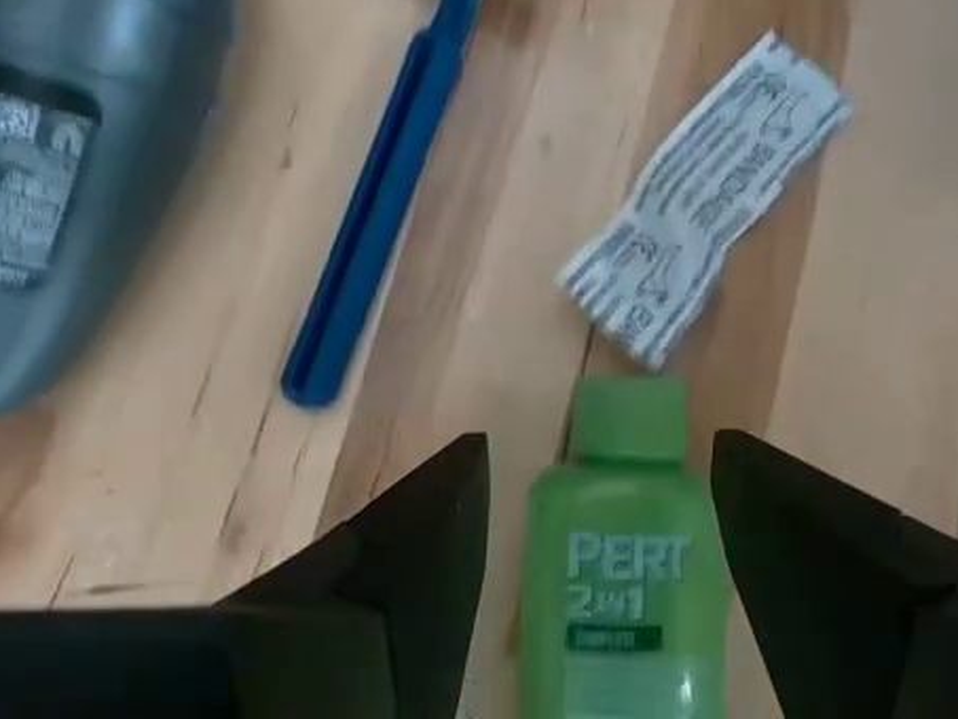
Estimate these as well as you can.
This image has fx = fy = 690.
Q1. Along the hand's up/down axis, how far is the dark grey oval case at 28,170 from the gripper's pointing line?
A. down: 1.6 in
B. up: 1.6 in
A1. B

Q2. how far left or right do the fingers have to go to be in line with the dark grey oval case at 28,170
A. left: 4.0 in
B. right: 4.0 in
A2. A

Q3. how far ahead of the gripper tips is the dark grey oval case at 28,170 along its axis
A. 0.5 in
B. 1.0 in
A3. B

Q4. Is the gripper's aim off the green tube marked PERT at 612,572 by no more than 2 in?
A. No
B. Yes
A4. B

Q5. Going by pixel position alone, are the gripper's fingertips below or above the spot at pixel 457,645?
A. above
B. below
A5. A

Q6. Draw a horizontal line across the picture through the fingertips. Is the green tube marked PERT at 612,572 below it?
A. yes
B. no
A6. A

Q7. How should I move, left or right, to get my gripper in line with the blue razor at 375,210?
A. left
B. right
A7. A

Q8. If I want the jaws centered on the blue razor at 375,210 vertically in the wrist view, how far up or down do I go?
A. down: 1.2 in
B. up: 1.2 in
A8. B

